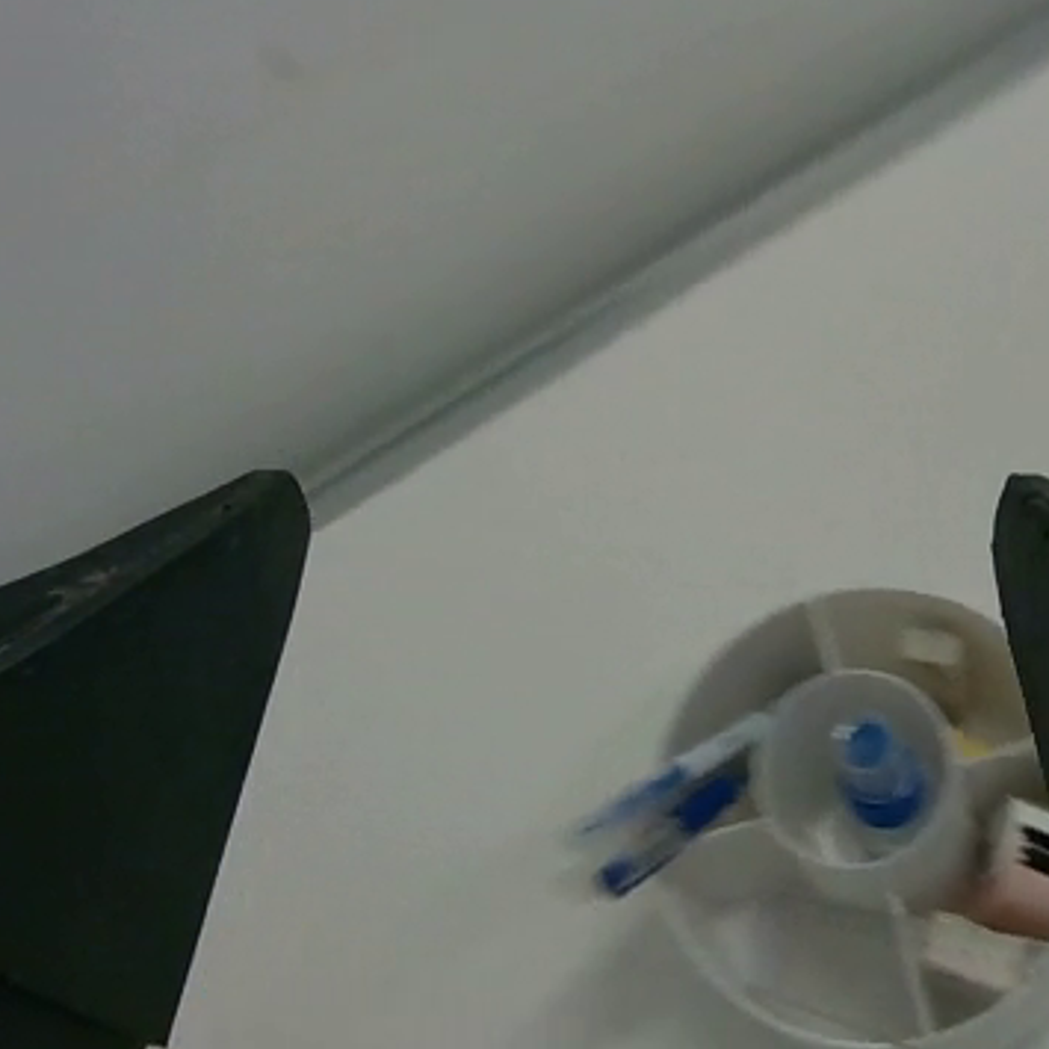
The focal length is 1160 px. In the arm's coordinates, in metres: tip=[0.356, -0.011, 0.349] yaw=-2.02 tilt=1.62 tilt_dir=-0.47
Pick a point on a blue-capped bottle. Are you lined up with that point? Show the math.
Blue-capped bottle: pixel (879, 769)
Going straight down, the gripper lands at: (935, 1023)
Error right in the image ≈ 0.002 m
Error up in the image ≈ 0.049 m
Image right, in the arm's axes = (cos(yaw), sin(yaw)) = (cos(-2.02), sin(-2.02)) = (-0.434, -0.901)
Image up, in the arm's axes = (-sin(yaw), cos(yaw)) = (0.901, -0.434)
Move = error right * image right + error up * image up = 0.002 * (-0.434, -0.901) + 0.049 * (0.901, -0.434) = (0.043, -0.023) m
Goal = tip + move = (0.356, -0.011) + (0.043, -0.023) = (0.399, -0.034) m
Length of the move = sqrt(0.043^2 + (-0.023)^2) = 0.049 m
Lined up (within 0.02 m)? 0.049 >= 0.02, so no
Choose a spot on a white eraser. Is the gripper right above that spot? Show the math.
White eraser: pixel (985, 958)
Going straight down, the gripper lands at: (935, 1023)
Error right in the image ≈ 0.019 m
Error up in the image ≈ 0.013 m
Image right, in the arm's axes = (cos(yaw), sin(yaw)) = (cos(-2.02), sin(-2.02)) = (-0.434, -0.901)
Image up, in the arm's axes = (-sin(yaw), cos(yaw)) = (0.901, -0.434)
Move = error right * image right + error up * image up = 0.019 * (-0.434, -0.901) + 0.013 * (0.901, -0.434) = (0.003, -0.023) m
Goal = tip + move = (0.356, -0.011) + (0.003, -0.023) = (0.359, -0.034) m
Length of the move = sqrt(0.003^2 + (-0.023)^2) = 0.023 m
Lined up (within 0.02 m)? 0.023 >= 0.02, so no
